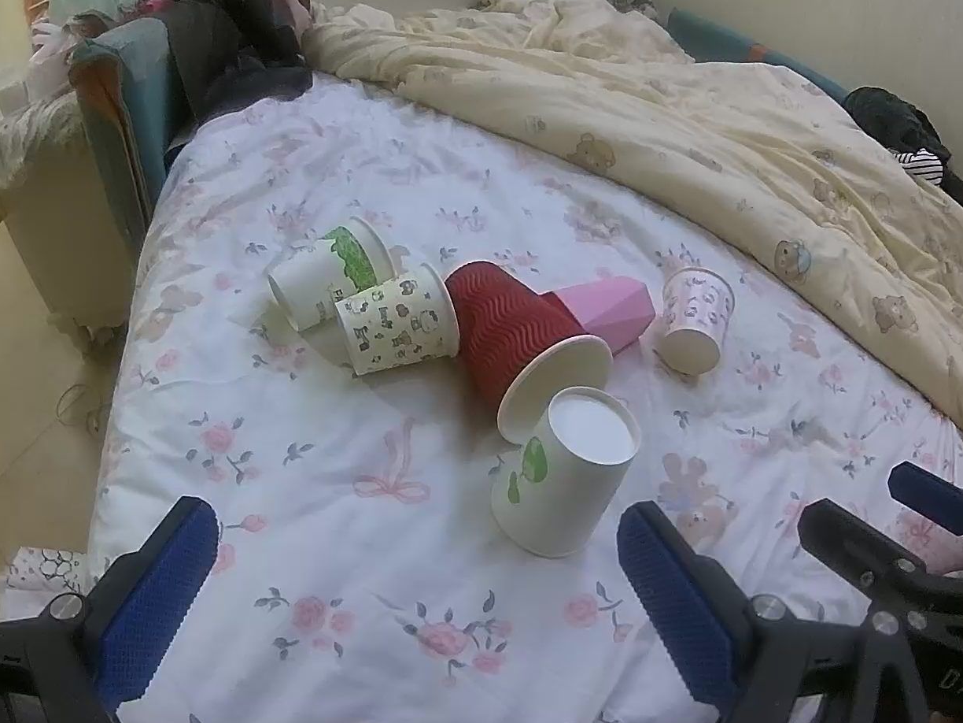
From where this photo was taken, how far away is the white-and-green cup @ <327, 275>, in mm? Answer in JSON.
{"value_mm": 340}
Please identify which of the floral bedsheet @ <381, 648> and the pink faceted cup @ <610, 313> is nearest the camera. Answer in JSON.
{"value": "floral bedsheet"}
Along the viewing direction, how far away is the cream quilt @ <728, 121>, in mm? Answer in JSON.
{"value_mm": 639}
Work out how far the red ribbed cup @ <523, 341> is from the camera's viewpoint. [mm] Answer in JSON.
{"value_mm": 280}
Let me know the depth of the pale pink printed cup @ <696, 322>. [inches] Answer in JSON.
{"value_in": 13.0}
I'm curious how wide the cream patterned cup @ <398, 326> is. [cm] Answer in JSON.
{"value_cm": 7.2}
